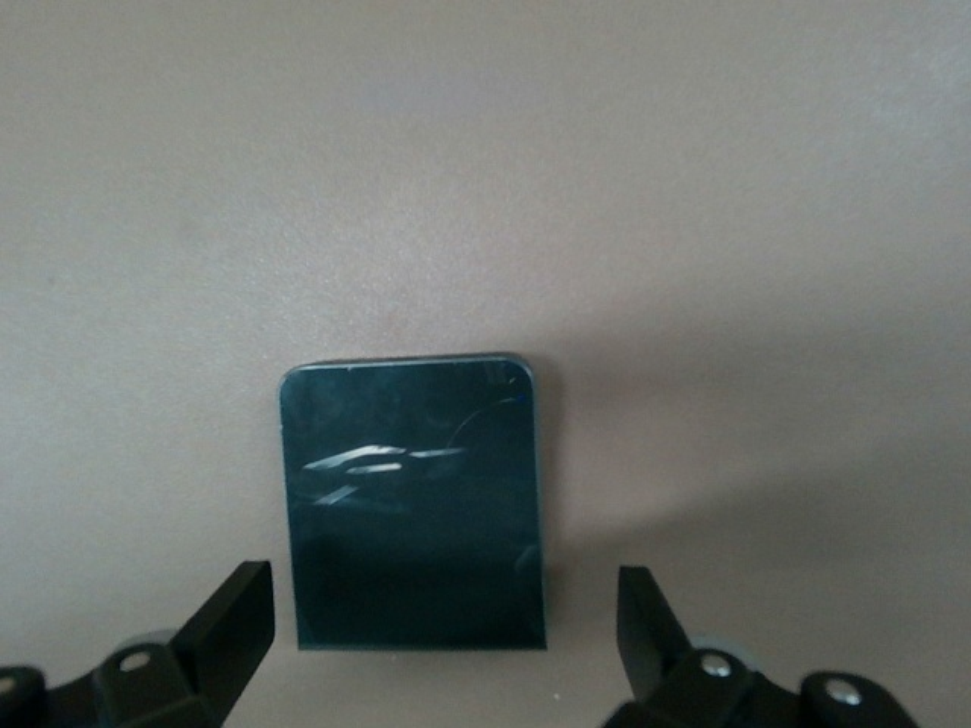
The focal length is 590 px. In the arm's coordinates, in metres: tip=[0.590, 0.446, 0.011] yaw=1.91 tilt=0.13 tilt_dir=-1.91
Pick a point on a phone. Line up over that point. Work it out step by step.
Phone: at (413, 501)
Spot straight below the gripper: (452, 575)
Offset right in the picture: about -0.012 m
Offset up in the picture: about 0.021 m
Picture right, in the arm's axes = (cos(yaw), sin(yaw)) = (cos(1.91), sin(1.91)) = (-0.333, 0.943)
Picture up, in the arm's axes = (-sin(yaw), cos(yaw)) = (-0.943, -0.333)
Move = offset right * picture right + offset up * picture up = -0.012 * (-0.333, 0.943) + 0.021 * (-0.943, -0.333) = (-0.016, -0.018) m
New position = tip + move = (0.590, 0.446) + (-0.016, -0.018) = (0.574, 0.428) m
Length of the move = sqrt((-0.016)^2 + (-0.018)^2) = 0.024 m
Lined up already (within 0.02 m)? 0.024 >= 0.02, so no
